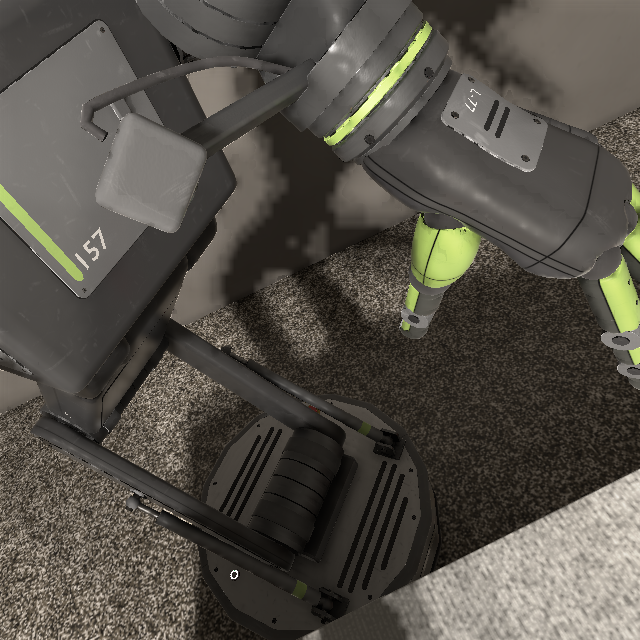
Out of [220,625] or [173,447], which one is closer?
[220,625]

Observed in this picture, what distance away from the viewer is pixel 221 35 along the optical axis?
18.0 centimetres

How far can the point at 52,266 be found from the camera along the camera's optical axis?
0.368 meters

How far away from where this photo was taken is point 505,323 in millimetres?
1472

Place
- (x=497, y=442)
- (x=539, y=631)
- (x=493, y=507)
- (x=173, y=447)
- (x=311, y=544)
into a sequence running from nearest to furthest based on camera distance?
(x=539, y=631)
(x=311, y=544)
(x=493, y=507)
(x=497, y=442)
(x=173, y=447)

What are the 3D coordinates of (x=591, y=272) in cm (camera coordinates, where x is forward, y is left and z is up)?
(18.8, -10.3, 1.8)

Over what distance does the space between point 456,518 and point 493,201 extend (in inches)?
45.03

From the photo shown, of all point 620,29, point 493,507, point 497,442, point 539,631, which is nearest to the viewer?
point 539,631

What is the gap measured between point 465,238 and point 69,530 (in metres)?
1.619

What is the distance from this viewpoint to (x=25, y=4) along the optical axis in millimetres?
326

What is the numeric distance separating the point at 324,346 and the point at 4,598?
3.774ft

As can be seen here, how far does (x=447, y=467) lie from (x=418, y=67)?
1.209 metres

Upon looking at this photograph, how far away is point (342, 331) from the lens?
1.631 m

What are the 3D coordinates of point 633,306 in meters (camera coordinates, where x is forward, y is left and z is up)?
(0.200, -0.127, 0.005)

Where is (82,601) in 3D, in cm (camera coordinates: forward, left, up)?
(130.6, 62.6, -74.3)

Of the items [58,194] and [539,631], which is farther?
[539,631]

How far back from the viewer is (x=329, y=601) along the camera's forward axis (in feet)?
2.881

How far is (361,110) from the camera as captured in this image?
18.0 centimetres

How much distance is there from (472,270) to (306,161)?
64.9 cm

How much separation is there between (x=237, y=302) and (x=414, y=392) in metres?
0.785

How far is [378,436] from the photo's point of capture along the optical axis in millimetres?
1032

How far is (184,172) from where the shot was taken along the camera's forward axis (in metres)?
0.133

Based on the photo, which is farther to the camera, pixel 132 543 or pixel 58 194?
pixel 132 543
